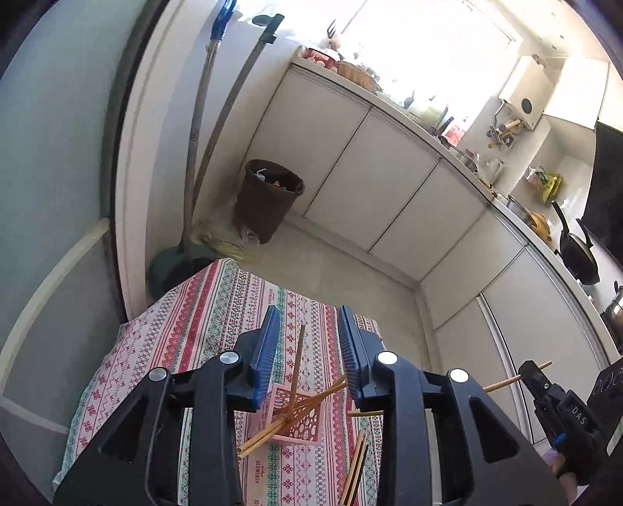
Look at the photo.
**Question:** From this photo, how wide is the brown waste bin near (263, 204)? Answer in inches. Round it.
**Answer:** ~8 in

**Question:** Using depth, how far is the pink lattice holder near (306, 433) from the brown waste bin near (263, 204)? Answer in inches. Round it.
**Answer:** ~31 in

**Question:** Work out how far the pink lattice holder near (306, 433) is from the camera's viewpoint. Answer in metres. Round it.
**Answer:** ~0.26 m

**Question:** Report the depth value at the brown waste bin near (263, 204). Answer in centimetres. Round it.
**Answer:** ~90 cm

